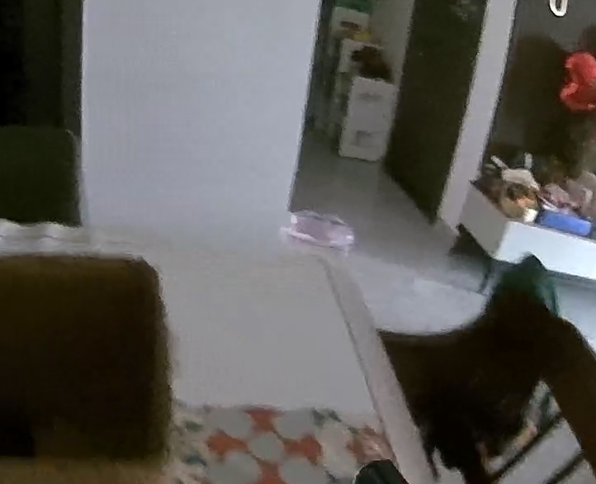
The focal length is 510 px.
Measured from the camera, the farther of the point at [520, 461] and the point at [444, 19] is the point at [444, 19].
The distance from the camera to the point at [63, 262] is 266 millimeters.
Relative to the camera, the point at [327, 380] sits at a depth of 446 millimeters.
From the lens, the point at [383, 434] is about 400 millimeters away.
Going straight from the point at [314, 7] to the point at [520, 461] covers 1142 millimeters.
